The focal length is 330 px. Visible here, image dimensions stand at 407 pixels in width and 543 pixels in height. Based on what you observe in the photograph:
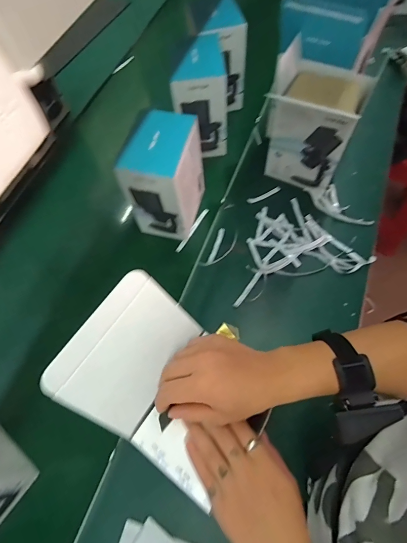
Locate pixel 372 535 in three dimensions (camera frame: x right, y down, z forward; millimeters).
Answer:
(156, 242, 332)

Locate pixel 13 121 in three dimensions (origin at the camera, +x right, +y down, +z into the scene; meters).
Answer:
(-0.082, -0.065, 0.136)

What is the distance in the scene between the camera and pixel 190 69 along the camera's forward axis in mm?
666

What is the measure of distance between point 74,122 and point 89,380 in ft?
2.90

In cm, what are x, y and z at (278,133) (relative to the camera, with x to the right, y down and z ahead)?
(15.9, -29.3, 67.6)

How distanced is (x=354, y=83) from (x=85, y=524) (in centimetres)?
88.2

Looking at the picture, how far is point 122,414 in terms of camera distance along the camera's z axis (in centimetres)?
38.5

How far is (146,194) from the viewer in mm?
620

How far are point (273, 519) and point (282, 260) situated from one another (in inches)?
18.37

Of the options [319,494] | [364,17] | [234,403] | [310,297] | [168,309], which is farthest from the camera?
[310,297]

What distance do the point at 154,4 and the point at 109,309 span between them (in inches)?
51.04

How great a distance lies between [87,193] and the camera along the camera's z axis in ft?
3.35

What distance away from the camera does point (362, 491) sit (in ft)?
1.21

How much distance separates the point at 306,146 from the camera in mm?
677

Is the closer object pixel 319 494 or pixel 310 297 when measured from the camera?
pixel 319 494

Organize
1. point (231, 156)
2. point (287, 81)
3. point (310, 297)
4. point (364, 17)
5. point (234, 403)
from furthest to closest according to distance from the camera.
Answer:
point (231, 156) → point (310, 297) → point (287, 81) → point (364, 17) → point (234, 403)

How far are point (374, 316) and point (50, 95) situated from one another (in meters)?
1.46

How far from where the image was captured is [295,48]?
0.58 m

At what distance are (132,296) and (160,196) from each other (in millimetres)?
302

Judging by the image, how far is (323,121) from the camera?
601mm

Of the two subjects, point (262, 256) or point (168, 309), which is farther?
point (262, 256)

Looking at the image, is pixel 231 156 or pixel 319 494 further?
pixel 231 156

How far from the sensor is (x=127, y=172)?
565 millimetres
